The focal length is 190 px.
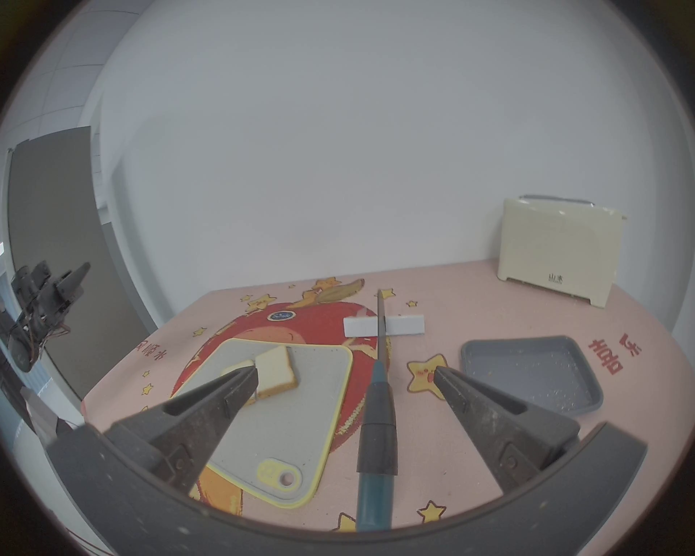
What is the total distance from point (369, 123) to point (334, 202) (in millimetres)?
200

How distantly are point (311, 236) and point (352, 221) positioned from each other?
11.0 centimetres

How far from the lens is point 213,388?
6.2 cm

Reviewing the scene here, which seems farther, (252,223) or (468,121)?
(252,223)

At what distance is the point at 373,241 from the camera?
1.494ft

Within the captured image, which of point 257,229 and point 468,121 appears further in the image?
point 257,229

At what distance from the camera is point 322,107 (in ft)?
1.12

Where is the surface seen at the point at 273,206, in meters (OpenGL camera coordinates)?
(-0.189, 0.185, -0.445)

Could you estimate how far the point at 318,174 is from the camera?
1.324 feet

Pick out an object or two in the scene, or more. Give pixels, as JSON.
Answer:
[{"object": "grey tray-like plate", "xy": [532, 371]}]

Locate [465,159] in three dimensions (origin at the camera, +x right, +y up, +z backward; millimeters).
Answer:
(263, 267, -334)

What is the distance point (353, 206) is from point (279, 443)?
44.4cm

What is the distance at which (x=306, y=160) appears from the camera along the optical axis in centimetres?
39.5

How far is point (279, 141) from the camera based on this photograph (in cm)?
38.2

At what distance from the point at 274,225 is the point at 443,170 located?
17.02 inches

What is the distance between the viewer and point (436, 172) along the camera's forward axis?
36.5 centimetres

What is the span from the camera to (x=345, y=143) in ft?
1.22
